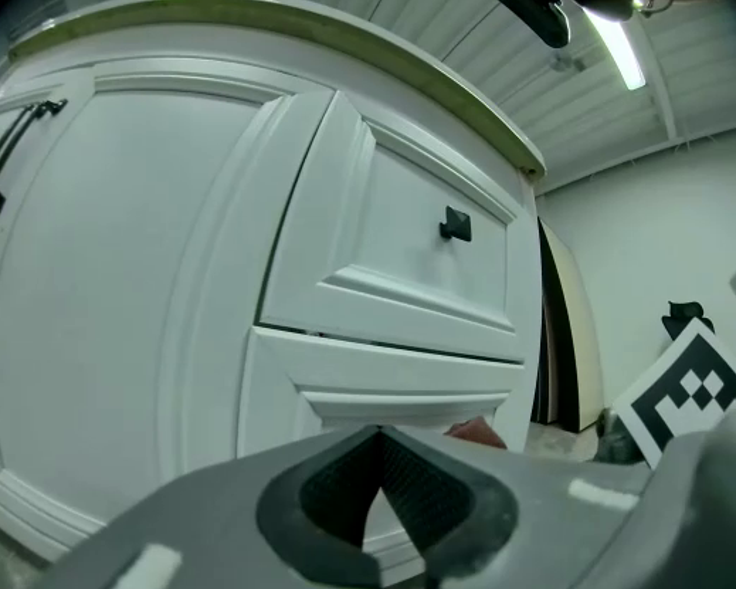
am i right that the point at <216, 293> is further from camera than the point at <372, 388>
Reply YES or NO.
=> NO.
am i right that the point at <237, 303> is further from camera than the point at <484, 132>
Reply YES or NO.
=> NO.
am i right that the point at <196, 185> is further from camera than the point at <511, 223>
Reply YES or NO.
=> NO.
distance from camera to the point at <209, 176>? (Unit: cm) Digits only.
=> 11.9
